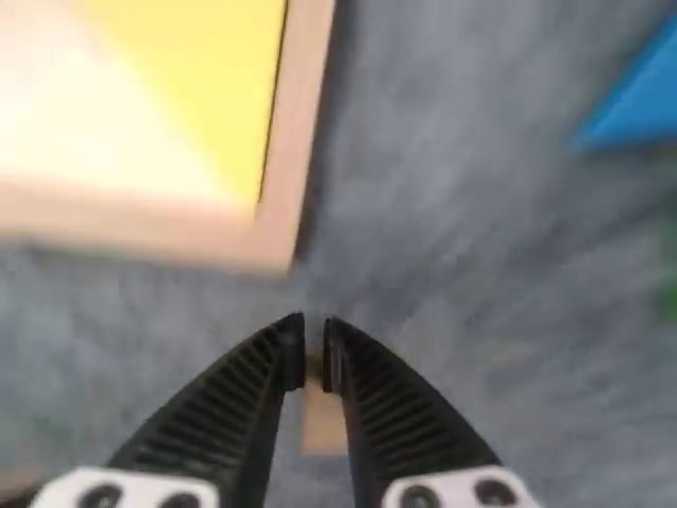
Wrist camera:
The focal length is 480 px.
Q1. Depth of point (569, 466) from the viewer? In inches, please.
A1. About 5.8 inches

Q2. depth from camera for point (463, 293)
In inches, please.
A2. About 4.9 inches

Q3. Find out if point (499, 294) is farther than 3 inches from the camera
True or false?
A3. True

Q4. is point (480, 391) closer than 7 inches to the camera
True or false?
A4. True

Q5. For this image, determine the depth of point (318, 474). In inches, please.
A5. About 5.7 inches

